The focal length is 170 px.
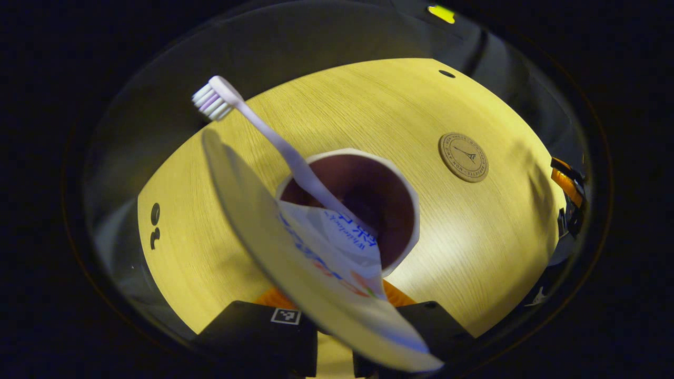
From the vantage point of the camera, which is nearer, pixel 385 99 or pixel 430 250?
pixel 430 250

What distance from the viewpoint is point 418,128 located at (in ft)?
0.687

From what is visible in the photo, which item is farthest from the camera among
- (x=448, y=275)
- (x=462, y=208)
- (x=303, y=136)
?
(x=303, y=136)

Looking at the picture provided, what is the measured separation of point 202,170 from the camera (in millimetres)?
210

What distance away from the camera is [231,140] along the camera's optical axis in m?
0.224

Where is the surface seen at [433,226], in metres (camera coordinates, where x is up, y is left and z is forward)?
(-0.043, -0.110, 0.166)

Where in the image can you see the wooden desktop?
(501,248)

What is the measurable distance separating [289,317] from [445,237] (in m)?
0.183

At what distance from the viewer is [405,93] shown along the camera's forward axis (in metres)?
0.236

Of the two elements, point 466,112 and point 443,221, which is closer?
point 443,221

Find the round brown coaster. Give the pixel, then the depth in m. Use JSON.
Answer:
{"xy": [463, 157], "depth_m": 0.190}

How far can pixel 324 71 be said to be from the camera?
0.888 feet

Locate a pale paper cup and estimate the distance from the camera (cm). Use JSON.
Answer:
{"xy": [406, 211], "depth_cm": 8.9}

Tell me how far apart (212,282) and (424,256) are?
0.888 feet

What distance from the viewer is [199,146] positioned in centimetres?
23.0

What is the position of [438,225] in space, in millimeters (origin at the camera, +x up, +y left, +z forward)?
(-42, -118, 166)

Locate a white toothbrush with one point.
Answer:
(269, 133)

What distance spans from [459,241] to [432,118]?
215 mm

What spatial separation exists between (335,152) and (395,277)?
15.4cm

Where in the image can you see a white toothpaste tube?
[295,257]

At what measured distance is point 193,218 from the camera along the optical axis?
0.602 feet

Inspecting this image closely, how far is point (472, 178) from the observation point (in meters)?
0.179
